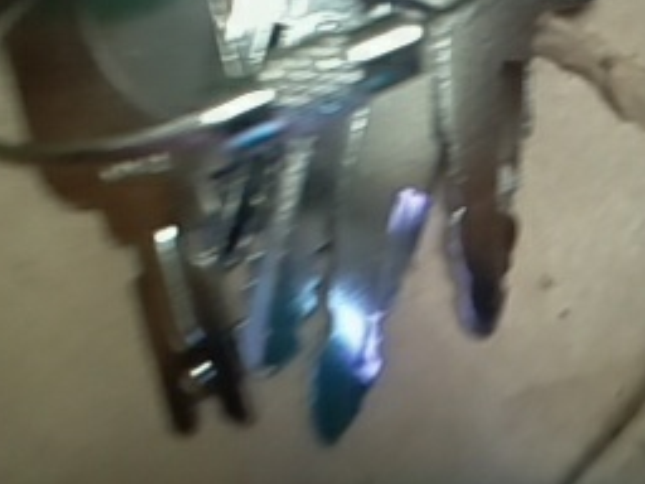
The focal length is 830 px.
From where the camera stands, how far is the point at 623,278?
8.4 centimetres

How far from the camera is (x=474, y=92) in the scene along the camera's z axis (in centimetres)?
8.3

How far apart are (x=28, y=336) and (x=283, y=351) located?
0.084ft

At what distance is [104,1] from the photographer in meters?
0.083

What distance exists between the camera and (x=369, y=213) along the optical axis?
0.083m

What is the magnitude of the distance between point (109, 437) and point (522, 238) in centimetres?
4.6

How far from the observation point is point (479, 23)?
83 millimetres

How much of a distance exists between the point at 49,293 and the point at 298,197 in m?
0.027

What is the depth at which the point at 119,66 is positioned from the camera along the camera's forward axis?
83 millimetres

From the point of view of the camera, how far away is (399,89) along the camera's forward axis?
0.271 ft

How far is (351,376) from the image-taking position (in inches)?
3.29

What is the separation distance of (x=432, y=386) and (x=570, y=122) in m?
0.030

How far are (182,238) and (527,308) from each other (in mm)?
35

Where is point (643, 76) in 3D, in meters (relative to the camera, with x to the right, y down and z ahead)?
(0.033, -0.017, 0.084)

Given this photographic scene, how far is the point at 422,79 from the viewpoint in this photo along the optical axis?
0.271 feet

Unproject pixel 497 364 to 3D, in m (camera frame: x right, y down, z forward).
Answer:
(0.018, 0.012, 0.084)

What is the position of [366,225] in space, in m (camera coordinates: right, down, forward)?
(0.004, -0.002, 0.083)

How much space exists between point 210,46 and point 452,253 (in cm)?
3.1
